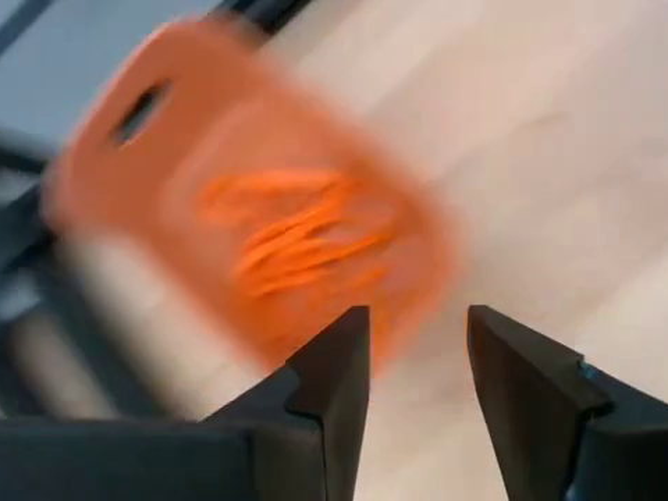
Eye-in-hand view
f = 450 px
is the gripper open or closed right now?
it's open
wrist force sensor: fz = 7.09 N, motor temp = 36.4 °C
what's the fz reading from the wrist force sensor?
the wrist force sensor reads 7.09 N for fz.
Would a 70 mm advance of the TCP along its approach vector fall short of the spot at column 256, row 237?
yes
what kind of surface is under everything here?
a light wood-look surface
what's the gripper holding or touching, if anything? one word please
nothing
